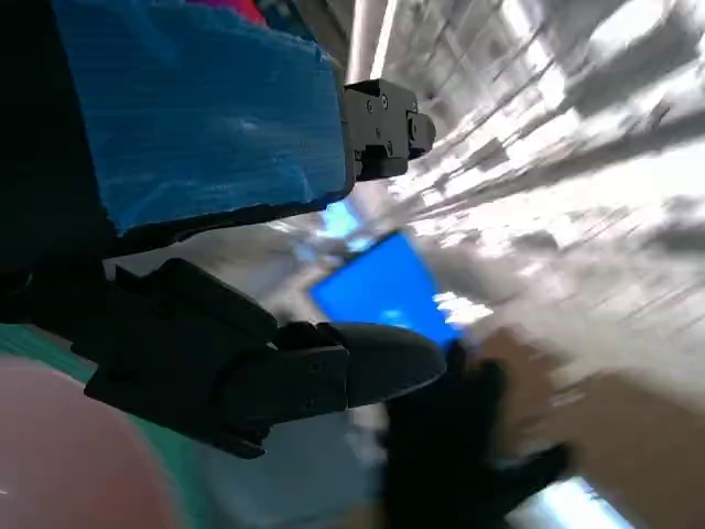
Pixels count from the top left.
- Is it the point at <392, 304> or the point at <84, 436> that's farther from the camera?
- The point at <392, 304>.
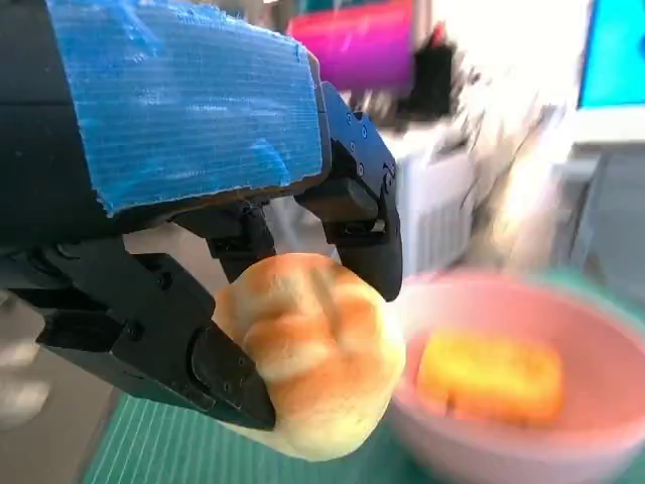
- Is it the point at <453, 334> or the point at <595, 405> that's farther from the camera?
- The point at <453, 334>.
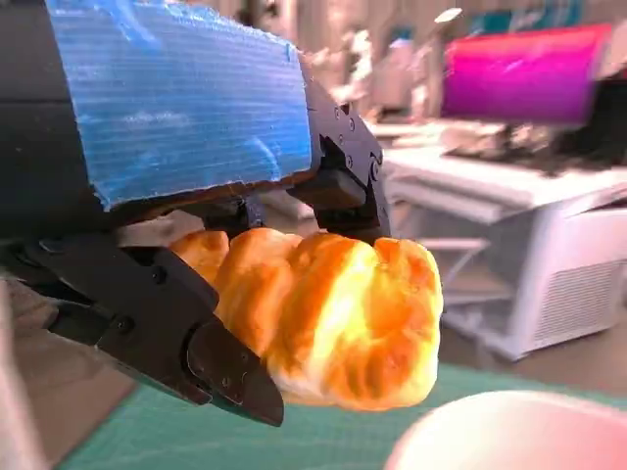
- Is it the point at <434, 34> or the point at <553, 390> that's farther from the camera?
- The point at <434, 34>.
